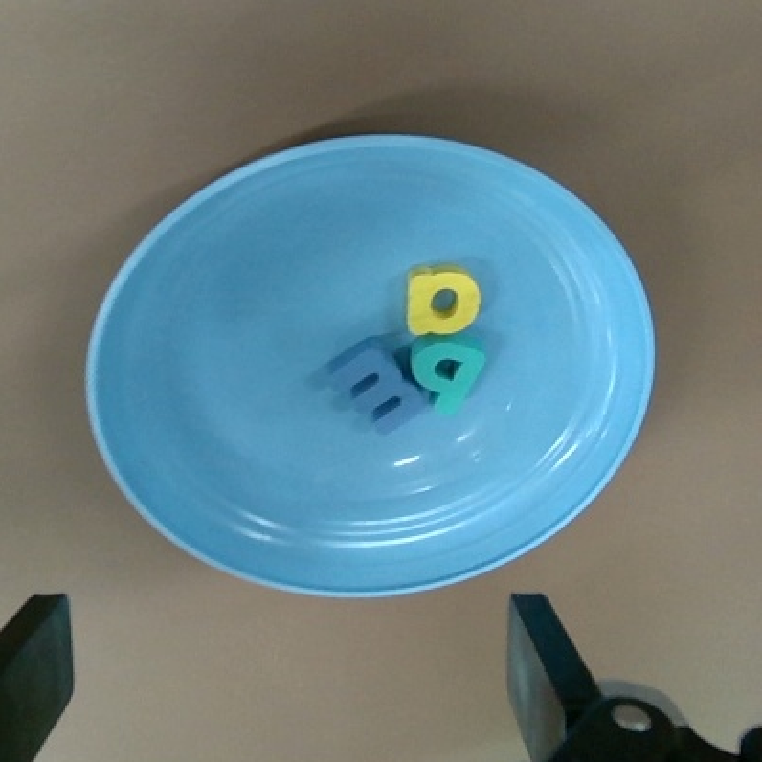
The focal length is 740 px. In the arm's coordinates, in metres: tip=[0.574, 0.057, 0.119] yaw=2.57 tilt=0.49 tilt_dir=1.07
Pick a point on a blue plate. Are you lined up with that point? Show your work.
Blue plate: at (280, 265)
Spot straight below the gripper: (295, 328)
Offset right in the picture ≈ -0.004 m
Offset up in the picture ≈ 0.025 m
Picture right, in the arm's axes = (cos(yaw), sin(yaw)) = (cos(2.57), sin(2.57)) = (-0.841, 0.541)
Picture up, in the arm's axes = (-sin(yaw), cos(yaw)) = (-0.541, -0.841)
Move = offset right × picture right + offset up × picture up = -0.004 × (-0.841, 0.541) + 0.025 × (-0.541, -0.841) = (-0.010, -0.023) m
New position = tip + move = (0.574, 0.057) + (-0.010, -0.023) = (0.564, 0.034) m
Distance to move = √((-0.010)² + (-0.023)²) = 0.025 m
Lined up (within 0.02 m)? 0.025 ≥ 0.02, so no
